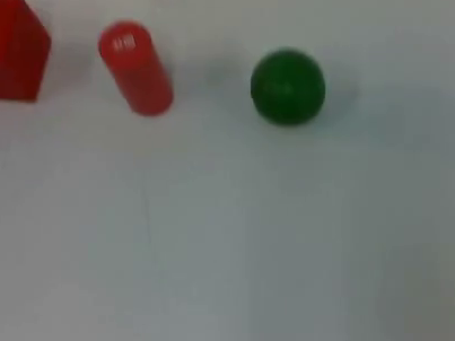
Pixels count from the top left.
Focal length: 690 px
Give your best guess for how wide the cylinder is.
0.027 metres
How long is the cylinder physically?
0.061 metres
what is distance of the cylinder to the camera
0.371 metres
